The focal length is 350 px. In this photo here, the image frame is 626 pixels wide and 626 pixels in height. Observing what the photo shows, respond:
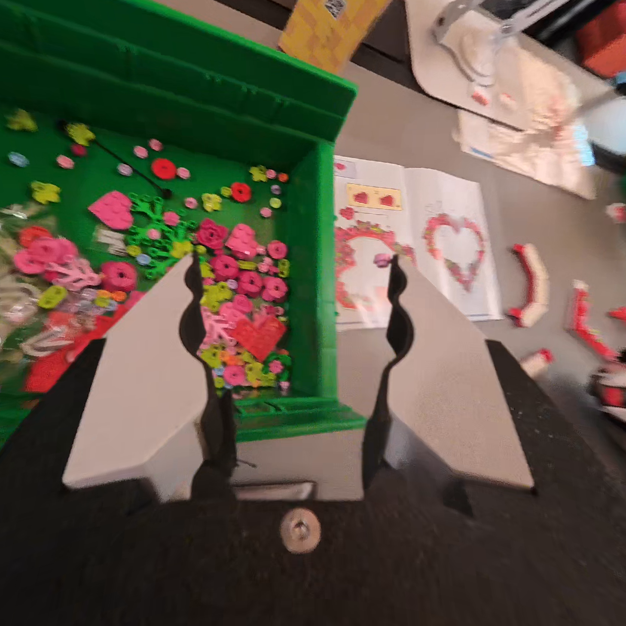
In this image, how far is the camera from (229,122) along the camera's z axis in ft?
0.768

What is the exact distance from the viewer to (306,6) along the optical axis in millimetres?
272

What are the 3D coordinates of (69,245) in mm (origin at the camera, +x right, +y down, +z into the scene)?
(-154, -44, 209)

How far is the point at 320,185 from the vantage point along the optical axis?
257 mm

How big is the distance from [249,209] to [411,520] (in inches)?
10.32

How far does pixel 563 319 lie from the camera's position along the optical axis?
480 millimetres

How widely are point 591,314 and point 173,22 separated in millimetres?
602

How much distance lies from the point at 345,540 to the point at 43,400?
66mm

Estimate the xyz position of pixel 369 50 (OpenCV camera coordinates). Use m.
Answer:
(0.062, -0.296, 0.370)

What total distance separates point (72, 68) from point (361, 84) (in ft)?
0.915

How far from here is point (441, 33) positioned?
40.8cm

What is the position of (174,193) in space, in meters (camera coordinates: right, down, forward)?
(-0.105, -0.091, 0.250)

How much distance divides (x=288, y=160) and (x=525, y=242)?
1.148 feet

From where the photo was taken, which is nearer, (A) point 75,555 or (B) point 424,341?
(A) point 75,555

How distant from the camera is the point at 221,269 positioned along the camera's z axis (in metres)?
0.254

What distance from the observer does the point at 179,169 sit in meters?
0.253

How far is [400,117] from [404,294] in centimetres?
35.4

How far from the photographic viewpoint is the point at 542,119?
0.522 meters

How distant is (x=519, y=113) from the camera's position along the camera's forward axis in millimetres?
488
